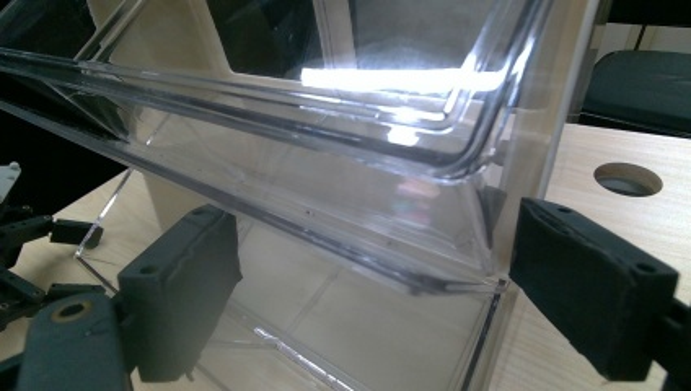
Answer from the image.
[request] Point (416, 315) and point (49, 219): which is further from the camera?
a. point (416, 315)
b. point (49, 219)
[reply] b. point (49, 219)
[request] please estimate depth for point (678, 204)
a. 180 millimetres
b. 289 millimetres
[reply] b. 289 millimetres
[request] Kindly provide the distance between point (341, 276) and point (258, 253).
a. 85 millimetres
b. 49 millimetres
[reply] a. 85 millimetres
